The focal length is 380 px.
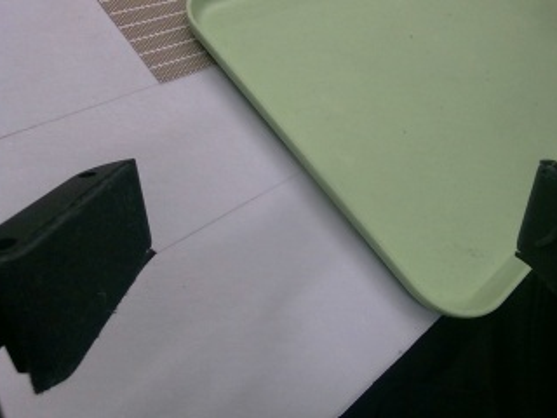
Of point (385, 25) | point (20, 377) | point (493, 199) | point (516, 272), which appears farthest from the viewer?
point (385, 25)

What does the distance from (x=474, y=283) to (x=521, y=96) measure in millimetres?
170

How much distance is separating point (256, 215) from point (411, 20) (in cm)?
21.8

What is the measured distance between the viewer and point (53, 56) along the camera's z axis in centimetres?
22.3

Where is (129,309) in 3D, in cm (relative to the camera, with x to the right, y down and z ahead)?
(-6.4, 4.3, 16.8)

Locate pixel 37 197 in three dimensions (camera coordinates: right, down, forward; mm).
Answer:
(-111, -5, 183)

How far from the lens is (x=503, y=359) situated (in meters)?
0.184

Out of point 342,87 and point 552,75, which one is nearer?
point 342,87

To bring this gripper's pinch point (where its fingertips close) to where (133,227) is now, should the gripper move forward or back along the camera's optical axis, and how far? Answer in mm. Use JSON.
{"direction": "back", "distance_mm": 20}

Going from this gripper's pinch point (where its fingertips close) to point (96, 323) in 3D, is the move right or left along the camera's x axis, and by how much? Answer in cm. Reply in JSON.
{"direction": "left", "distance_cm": 4.8}

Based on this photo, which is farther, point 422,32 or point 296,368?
point 422,32

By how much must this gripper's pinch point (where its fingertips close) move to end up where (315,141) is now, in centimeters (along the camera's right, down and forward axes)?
(0.9, -3.5, 11.7)

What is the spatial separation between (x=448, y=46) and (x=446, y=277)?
7.69 inches

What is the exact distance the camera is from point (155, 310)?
0.169 metres

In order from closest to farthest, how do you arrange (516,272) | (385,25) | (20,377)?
(20,377), (516,272), (385,25)

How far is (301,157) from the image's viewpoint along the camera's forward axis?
21.3cm

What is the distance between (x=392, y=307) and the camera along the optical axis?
0.614ft

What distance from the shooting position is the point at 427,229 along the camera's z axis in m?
0.209

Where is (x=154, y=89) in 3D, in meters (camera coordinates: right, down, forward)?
(-0.072, -0.069, 0.225)

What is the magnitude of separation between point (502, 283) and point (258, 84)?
0.183 metres

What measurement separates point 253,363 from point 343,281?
0.193ft

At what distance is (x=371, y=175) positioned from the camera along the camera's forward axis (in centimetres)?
22.0

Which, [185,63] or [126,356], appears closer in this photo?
[126,356]

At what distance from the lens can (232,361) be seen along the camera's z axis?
0.164m

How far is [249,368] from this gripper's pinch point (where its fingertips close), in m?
0.096

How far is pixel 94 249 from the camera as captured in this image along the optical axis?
0.245 feet

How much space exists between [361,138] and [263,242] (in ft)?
0.305
